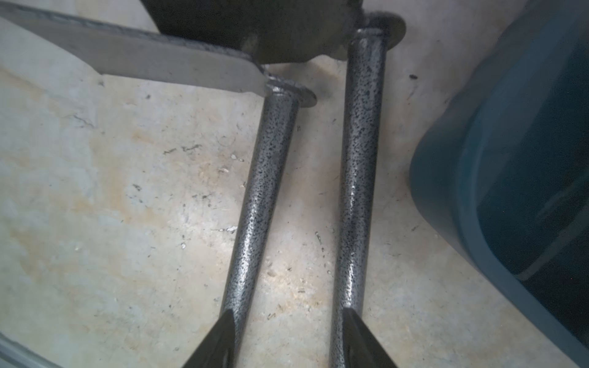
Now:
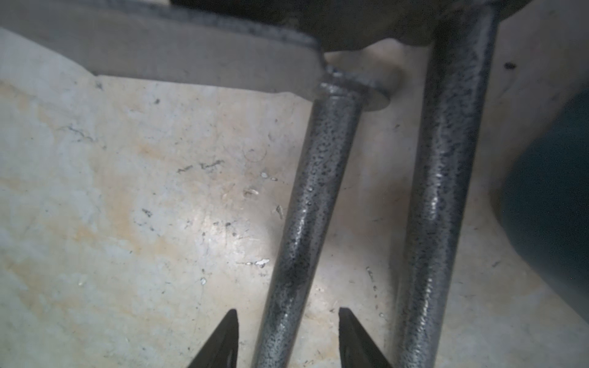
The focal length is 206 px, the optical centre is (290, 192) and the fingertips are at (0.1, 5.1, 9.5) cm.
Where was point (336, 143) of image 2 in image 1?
[278, 127]
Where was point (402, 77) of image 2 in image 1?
[337, 83]
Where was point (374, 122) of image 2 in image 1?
[317, 116]
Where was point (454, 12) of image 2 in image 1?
[355, 39]
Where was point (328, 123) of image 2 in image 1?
[272, 112]
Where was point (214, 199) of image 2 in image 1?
[193, 176]
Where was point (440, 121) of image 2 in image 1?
[351, 113]
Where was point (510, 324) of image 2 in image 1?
[428, 278]
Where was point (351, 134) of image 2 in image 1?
[290, 121]
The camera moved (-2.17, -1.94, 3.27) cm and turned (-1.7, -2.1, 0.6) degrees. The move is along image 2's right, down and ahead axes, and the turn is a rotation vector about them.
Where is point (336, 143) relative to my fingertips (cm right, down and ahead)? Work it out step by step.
In image 1: (278, 127)
Lens distortion: small
With the camera's turn undone = (278, 127) rotated by (1.7, 2.1, -0.6) degrees = (285, 120)
Shift in x = 285 - 336 = -51 px
Pixels from centre = 285 - 290 = -5 px
Depth = (focal length · move right - pixels from centre · move ahead) / shift = (206 · (-2.17) - (-5) · 3.27) / (-51) = (-447.02 - (-16.35)) / (-51) = -430.67 / (-51) = 8.4 cm
Right of the camera = (x - centre x) · depth / focal length = (336 - 290) · 8.4 / 206 = 1.9 cm
Down from the camera = (y - centre y) · depth / focal length = (143 - 192) · 8.4 / 206 = -2.0 cm
Offset = (right, down, depth) - fingertips = (1.9, -2.0, 8.4) - (0.1, 5.1, 9.5) = (1.8, -7.1, -1.1) cm
Between the fingers? no
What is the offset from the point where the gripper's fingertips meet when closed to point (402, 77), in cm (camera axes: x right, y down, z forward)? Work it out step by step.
In image 1: (337, 83)
Lens distortion: small
With the camera's turn undone = (337, 83) rotated by (1.7, 2.1, -0.6) degrees = (345, 73)
Shift in x = 345 - 402 = -57 px
Pixels from centre = 345 - 290 = 55 px
Depth = (focal length · move right - pixels from centre · move ahead) / shift = (206 · (-2.17) - 55 · 3.27) / (-57) = (-447.02 - 179.85) / (-57) = -626.87 / (-57) = 11.0 cm
Right of the camera ≈ 6.0 cm
Down from the camera ≈ -5.7 cm
Offset = (right, down, depth) - fingertips = (6.0, -5.7, 11.0) - (0.1, 5.1, 9.5) = (5.9, -10.8, 1.5) cm
Between the fingers? no
